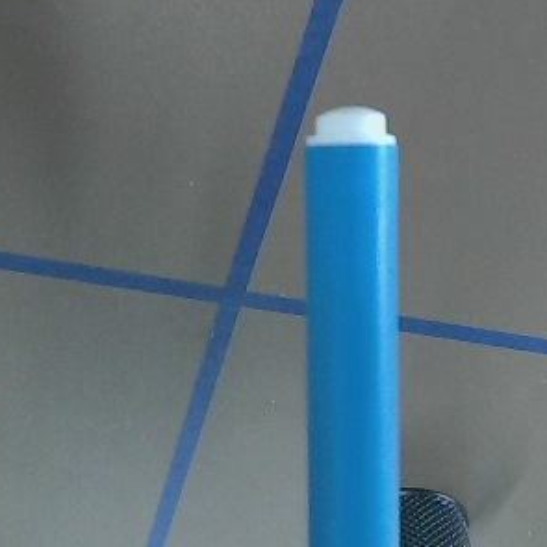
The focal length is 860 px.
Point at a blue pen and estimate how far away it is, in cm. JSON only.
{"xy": [353, 158], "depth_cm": 12.0}
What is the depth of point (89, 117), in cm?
33.4
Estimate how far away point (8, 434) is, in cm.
44.0
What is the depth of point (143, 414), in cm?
43.4
